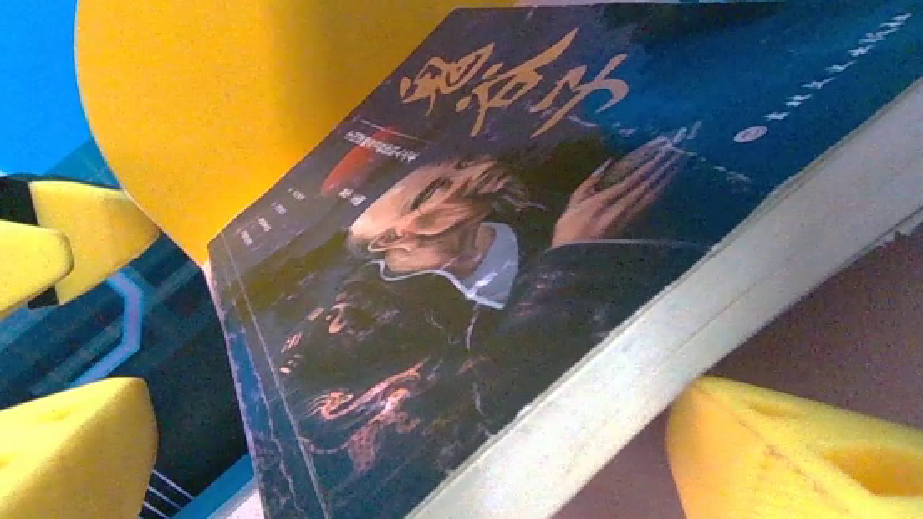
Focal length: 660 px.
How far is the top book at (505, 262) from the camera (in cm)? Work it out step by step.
Physical size: about 13.9 cm
Edges: (256, 472), (819, 0)
Size in the image = sqrt((819 - 256)^2 + (472 - 0)^2) = 735 px
Distance = focal length * physical size / size in the image = 660 * 13.9 / 735 = 12.5 cm
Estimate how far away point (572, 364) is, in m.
0.087
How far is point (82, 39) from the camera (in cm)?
24.7
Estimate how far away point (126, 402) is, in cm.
8.5
